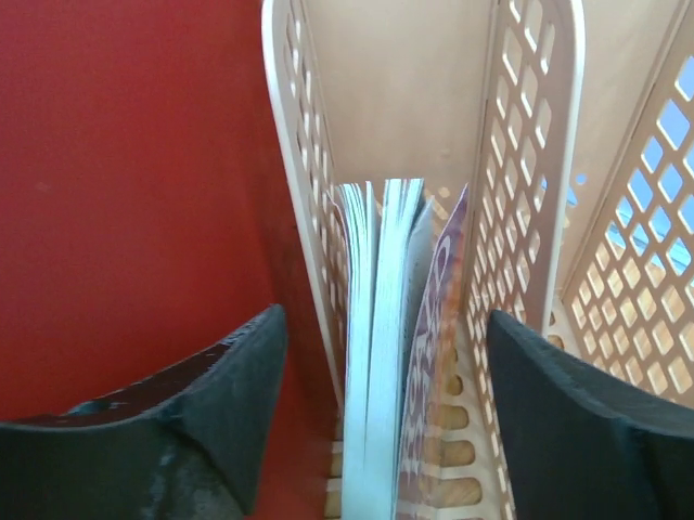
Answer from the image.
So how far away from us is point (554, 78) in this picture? 13 cm
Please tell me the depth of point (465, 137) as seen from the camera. 23 cm
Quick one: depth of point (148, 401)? 8 cm
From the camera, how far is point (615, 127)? 23 cm
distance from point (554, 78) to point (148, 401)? 13 cm
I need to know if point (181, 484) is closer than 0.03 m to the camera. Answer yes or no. No
